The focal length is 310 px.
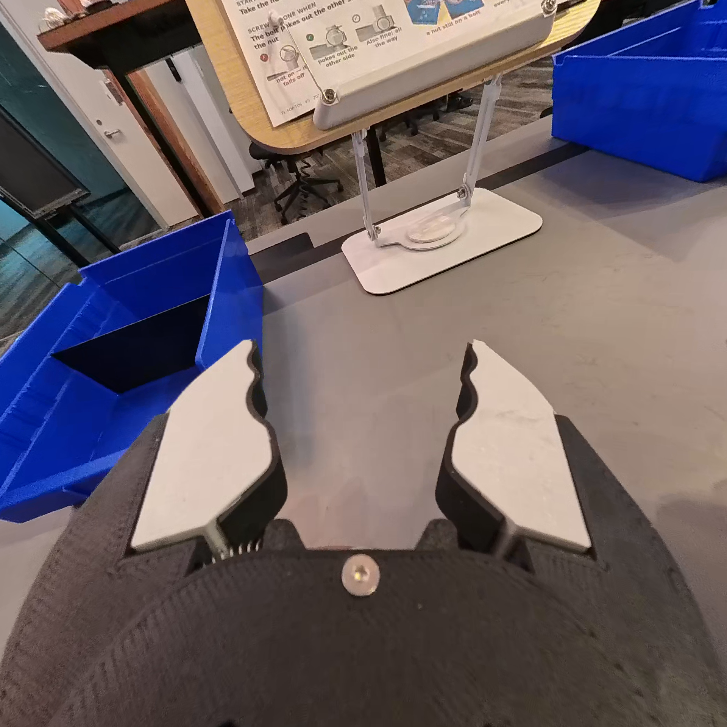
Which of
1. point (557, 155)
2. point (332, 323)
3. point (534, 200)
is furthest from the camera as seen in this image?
point (557, 155)

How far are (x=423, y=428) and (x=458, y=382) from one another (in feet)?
0.164

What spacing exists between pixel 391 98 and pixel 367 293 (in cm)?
17.6

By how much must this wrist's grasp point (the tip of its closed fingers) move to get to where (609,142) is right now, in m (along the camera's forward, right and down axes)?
(0.267, 0.330, -0.286)

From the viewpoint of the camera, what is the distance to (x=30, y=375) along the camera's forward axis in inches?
11.31

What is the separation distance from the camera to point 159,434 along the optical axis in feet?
0.259

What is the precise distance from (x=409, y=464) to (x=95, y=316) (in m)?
0.418

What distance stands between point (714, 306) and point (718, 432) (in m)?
0.115

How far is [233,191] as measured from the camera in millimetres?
3501

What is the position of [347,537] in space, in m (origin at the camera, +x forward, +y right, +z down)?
(0.196, -0.010, 0.112)

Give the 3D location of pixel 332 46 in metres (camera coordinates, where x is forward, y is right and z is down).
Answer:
(0.258, -0.026, -0.268)

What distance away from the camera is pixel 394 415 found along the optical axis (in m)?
0.246

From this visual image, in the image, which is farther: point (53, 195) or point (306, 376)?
point (53, 195)

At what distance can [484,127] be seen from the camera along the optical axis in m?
0.329

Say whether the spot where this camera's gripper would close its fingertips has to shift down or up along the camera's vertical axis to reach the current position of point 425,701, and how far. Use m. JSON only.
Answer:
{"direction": "down", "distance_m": 0.052}

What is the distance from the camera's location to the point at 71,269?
352.7 centimetres

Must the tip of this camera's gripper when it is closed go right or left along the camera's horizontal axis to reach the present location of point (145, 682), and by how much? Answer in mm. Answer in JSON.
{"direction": "left", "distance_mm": 28}

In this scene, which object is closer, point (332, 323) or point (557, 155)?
point (332, 323)

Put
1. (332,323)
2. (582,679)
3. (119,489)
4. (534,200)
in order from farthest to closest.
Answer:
(534,200) > (332,323) > (119,489) > (582,679)

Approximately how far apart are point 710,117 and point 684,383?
0.294m

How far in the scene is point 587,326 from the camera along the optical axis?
0.821ft

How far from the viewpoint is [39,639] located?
0.045 metres

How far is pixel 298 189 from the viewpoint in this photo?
2.646 metres

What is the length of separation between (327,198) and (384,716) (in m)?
3.183

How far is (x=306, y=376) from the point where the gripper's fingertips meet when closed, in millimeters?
169

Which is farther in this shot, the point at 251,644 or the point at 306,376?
the point at 306,376

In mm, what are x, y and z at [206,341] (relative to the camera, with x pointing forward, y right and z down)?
(205, -106, -15)
